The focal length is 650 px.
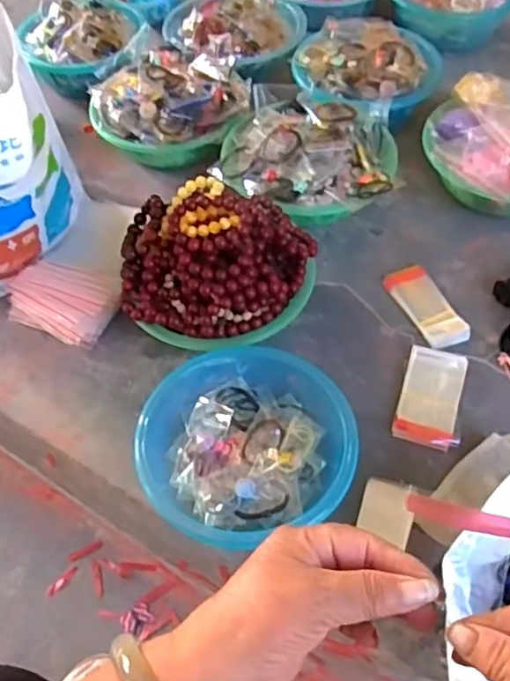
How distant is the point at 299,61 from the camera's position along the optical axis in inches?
41.52

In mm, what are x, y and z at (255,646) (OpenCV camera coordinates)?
(0, 140, 288)

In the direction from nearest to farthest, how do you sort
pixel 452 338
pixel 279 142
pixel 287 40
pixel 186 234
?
pixel 186 234 < pixel 452 338 < pixel 279 142 < pixel 287 40

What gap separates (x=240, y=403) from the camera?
0.732m

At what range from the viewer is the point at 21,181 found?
732 millimetres

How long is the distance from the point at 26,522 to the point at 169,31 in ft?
2.750

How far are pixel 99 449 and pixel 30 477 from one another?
0.240 metres

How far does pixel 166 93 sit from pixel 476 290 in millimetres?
524

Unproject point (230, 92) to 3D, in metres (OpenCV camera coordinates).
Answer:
(-0.039, -0.376, 1.015)

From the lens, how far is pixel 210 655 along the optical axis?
0.939 feet

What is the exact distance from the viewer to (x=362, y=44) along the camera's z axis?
1.060 meters

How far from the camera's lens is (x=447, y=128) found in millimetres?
949

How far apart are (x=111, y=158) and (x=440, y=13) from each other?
0.617 metres

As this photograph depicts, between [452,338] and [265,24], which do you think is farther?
[265,24]

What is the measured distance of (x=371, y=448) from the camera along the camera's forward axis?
28.51 inches

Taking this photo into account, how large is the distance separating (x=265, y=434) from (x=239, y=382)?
73mm

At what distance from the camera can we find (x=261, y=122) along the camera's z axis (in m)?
0.947

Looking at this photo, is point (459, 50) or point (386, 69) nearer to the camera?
point (386, 69)

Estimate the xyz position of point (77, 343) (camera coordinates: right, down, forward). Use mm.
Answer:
(-224, 4, 805)

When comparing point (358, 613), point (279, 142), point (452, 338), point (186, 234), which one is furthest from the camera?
point (279, 142)

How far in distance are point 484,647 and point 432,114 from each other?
83.8cm

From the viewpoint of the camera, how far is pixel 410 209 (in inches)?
38.14
